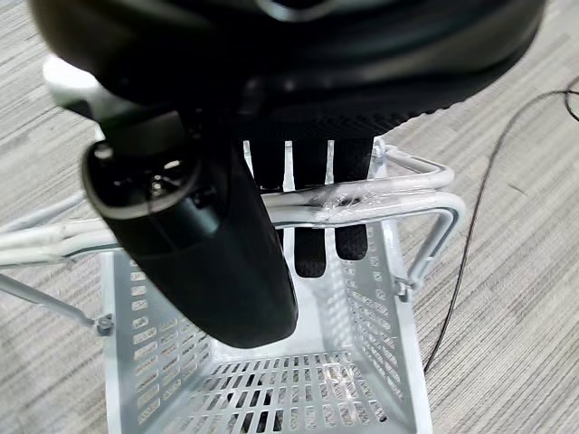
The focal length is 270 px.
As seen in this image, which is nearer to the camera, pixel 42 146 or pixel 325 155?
pixel 325 155

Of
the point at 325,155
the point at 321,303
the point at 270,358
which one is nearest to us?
the point at 325,155

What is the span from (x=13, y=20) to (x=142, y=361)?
1388 mm

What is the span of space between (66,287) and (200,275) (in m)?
0.736

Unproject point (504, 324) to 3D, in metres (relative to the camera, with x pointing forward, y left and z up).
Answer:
(0.583, -0.461, -0.214)

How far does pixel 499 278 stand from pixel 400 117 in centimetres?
72.3

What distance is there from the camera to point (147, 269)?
0.191 ft

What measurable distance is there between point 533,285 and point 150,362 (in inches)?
30.22

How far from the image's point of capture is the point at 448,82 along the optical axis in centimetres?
5.5

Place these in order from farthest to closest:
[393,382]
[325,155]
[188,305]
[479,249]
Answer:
[479,249] → [393,382] → [325,155] → [188,305]

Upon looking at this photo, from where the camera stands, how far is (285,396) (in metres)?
0.294

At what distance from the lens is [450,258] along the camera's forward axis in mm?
630

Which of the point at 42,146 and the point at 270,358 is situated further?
the point at 42,146

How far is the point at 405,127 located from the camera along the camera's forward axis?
738 millimetres

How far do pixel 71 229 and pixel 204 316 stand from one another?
0.411 feet

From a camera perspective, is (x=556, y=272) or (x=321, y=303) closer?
(x=321, y=303)

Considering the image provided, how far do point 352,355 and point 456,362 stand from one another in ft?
1.158

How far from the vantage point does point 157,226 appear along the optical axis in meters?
0.050

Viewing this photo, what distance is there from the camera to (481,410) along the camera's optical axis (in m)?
0.528

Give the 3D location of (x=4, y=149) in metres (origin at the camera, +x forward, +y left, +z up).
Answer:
(0.744, 0.789, 0.207)

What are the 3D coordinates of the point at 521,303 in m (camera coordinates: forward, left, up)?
(0.598, -0.512, -0.174)

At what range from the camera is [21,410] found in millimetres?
526

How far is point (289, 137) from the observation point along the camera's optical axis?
7.6 centimetres
